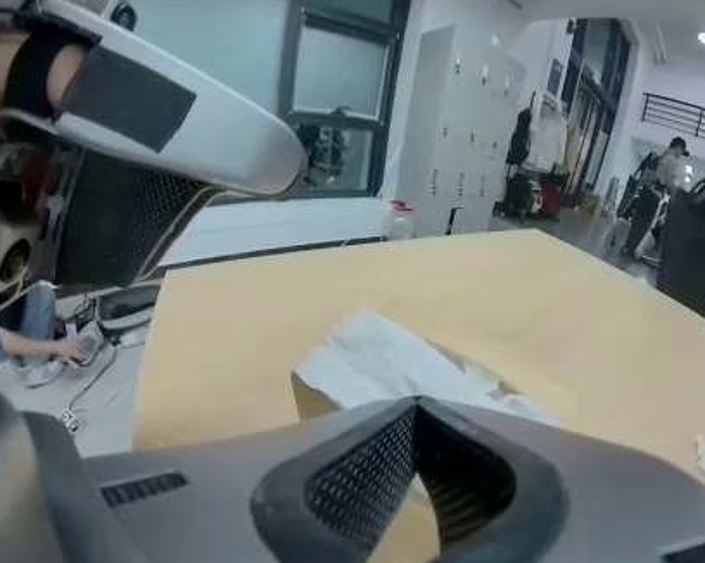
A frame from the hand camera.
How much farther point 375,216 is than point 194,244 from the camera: 0.4 m.
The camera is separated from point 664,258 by 0.4 m.
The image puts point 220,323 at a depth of 0.3 m.
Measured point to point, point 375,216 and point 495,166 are 1.1 m apart.
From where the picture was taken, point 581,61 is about 2.2 m away.
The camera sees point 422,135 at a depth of 1.7 m.
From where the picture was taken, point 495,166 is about 1.9 m away.
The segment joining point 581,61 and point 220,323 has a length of 5.1 m.
